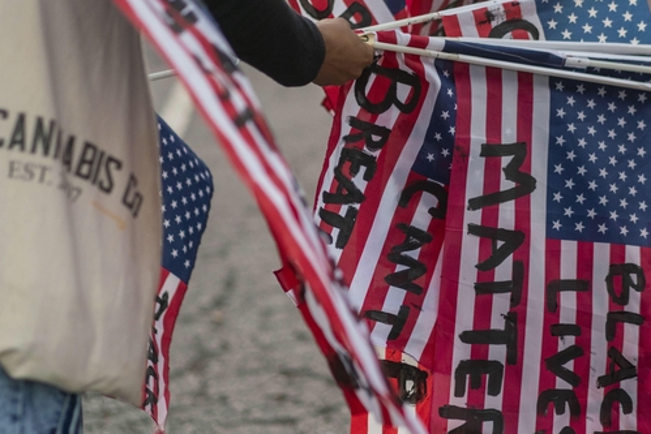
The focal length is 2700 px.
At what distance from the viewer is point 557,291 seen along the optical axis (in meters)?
5.11

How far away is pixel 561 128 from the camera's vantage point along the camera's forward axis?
5.11 metres

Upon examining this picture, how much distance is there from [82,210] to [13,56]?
24 cm

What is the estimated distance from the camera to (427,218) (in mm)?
5204

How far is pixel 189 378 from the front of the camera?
8.13 metres

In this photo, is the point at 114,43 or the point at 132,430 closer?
the point at 114,43

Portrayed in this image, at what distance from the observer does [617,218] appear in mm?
5128

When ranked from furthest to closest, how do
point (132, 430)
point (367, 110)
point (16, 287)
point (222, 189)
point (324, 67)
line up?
1. point (222, 189)
2. point (132, 430)
3. point (367, 110)
4. point (324, 67)
5. point (16, 287)

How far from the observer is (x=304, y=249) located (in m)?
3.24

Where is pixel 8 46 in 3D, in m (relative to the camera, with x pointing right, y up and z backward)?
(-0.40, 0.22, -3.44)

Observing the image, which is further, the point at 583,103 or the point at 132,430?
the point at 132,430

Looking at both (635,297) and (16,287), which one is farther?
(635,297)

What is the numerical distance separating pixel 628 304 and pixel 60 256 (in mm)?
1882

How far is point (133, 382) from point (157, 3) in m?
0.66

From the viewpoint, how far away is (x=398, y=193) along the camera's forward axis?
5190 mm

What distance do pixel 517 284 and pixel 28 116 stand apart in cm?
183

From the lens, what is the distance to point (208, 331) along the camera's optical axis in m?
8.90

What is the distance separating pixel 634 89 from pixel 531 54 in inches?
8.4

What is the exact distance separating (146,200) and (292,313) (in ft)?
17.7

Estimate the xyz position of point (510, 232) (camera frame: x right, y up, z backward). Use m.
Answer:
(0.35, -0.03, -5.10)

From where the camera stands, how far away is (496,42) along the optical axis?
5112 millimetres

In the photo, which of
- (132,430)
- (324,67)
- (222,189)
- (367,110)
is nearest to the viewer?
(324,67)

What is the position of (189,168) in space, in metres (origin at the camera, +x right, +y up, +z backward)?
(-0.25, 0.09, -5.00)
